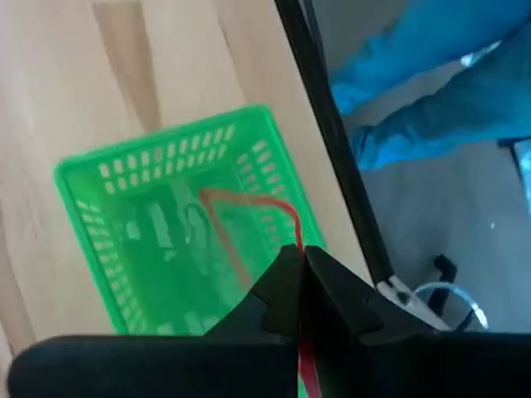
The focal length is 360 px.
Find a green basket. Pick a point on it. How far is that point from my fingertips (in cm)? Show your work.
Where the fingertips would meet: at (304, 264), depth: about 11.0 cm
Green basket: at (175, 239), depth: about 22.6 cm
Ahead = object depth - fingertip depth = 22.6 - 11.0 = 11.6 cm
Right of the fingertips: about -7.0 cm
Down from the fingertips: about 0.4 cm
Straight-line distance = sqrt(ahead^2 + right^2 + down^2) = sqrt(11.6^2 + (-7.0)^2 + 0.4^2) = 13.6 cm
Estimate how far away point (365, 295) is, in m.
0.07
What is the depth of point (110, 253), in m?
0.19
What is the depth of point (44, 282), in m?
0.20
